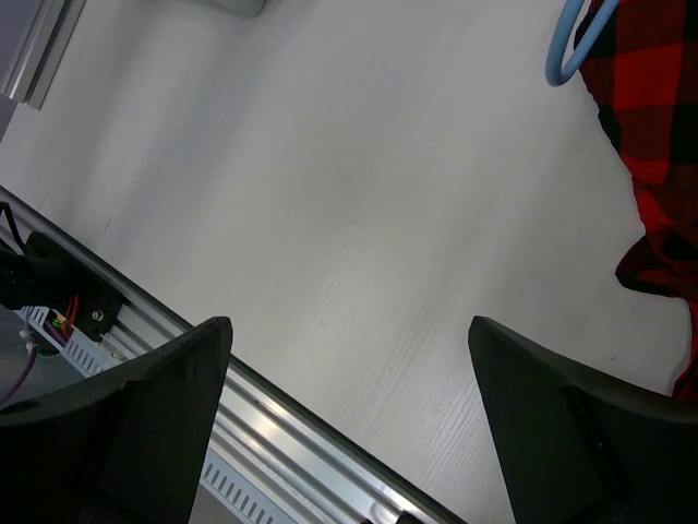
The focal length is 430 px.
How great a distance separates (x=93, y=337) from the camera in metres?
0.53

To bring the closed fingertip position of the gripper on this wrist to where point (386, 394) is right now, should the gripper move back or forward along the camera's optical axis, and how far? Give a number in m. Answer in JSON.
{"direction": "forward", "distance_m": 0.258}

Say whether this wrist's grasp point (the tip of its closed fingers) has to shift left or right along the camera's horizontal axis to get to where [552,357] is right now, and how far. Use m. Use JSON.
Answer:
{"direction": "right", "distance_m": 0.048}

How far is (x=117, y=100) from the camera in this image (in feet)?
1.89

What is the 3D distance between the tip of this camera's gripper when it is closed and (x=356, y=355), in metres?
0.28

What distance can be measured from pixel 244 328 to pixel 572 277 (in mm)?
329

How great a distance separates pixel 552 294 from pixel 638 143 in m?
0.13

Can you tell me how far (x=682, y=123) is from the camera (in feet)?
0.97

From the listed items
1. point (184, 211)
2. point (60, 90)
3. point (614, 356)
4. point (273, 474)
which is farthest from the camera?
point (60, 90)

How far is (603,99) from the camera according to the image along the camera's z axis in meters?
0.33

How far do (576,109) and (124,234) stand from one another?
530mm

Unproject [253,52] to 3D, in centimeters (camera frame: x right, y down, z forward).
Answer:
(-11.9, -25.4, 50.4)

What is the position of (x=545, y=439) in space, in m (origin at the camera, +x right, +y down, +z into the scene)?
(0.041, 0.037, 0.091)

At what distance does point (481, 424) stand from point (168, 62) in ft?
1.86

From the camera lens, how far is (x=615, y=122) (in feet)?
1.08

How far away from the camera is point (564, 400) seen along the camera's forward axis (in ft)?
0.27

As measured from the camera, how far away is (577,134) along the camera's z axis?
372 mm

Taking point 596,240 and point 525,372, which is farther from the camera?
point 596,240

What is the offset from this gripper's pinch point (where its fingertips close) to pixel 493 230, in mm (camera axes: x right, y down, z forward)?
(130, -52, 240)

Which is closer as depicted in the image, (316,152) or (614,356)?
(614,356)

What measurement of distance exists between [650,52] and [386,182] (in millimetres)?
229

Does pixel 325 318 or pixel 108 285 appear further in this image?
pixel 108 285

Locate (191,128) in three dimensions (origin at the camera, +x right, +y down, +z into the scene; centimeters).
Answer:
(-20.1, -17.1, 52.6)

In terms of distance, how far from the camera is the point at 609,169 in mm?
361

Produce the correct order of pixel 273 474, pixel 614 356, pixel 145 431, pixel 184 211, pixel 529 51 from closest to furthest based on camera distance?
pixel 145 431 → pixel 614 356 → pixel 529 51 → pixel 273 474 → pixel 184 211

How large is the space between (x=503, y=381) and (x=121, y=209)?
56.5cm

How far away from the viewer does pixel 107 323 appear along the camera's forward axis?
1.733ft
